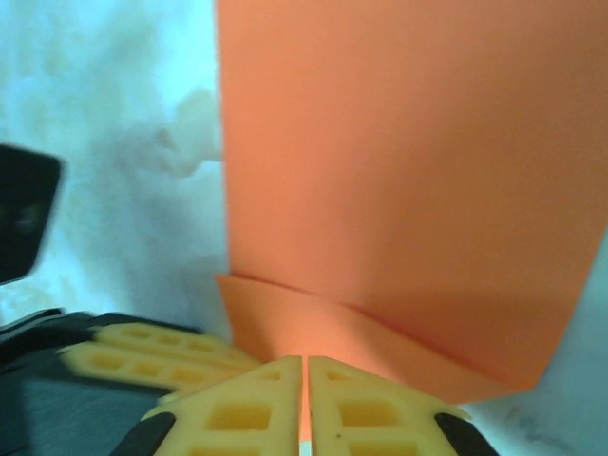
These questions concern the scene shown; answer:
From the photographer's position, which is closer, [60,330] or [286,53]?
[286,53]

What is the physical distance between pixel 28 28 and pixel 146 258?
0.461ft

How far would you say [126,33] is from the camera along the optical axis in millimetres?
141

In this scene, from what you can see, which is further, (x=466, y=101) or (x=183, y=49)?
(x=183, y=49)

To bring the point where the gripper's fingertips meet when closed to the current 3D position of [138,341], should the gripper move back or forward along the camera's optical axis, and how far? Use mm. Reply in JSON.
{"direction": "forward", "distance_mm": 33}

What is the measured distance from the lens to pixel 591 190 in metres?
0.066

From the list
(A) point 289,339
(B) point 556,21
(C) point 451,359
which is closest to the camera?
(B) point 556,21

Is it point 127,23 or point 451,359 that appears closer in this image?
point 451,359

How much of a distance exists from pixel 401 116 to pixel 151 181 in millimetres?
109

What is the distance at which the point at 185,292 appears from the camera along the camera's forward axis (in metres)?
0.155

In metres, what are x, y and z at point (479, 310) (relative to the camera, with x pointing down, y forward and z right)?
(0.017, 0.083, 0.039)

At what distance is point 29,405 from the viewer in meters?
0.090

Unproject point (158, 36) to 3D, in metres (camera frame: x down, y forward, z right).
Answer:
(-0.069, 0.130, -0.051)

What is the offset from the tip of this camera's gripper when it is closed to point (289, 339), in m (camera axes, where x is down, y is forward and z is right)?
(0.000, 0.029, -0.006)

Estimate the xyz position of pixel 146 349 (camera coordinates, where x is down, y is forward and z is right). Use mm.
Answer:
(39, 123, -52)

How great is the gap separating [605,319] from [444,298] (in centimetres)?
3.0

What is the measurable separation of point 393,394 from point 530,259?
0.126ft

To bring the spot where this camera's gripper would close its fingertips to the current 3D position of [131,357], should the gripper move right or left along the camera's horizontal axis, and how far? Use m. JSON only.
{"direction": "left", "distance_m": 0.053}

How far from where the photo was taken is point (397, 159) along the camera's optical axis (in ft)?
0.286

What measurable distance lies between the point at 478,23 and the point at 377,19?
2.2 cm

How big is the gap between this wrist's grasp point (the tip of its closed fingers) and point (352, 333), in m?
0.019

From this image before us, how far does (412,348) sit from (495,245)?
3.4 centimetres

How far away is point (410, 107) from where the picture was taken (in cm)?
8.3

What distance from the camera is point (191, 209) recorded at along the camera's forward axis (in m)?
0.140

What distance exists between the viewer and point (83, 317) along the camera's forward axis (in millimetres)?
139

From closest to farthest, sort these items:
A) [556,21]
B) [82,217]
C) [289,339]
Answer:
[556,21], [289,339], [82,217]

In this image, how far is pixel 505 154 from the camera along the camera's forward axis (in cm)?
7.3
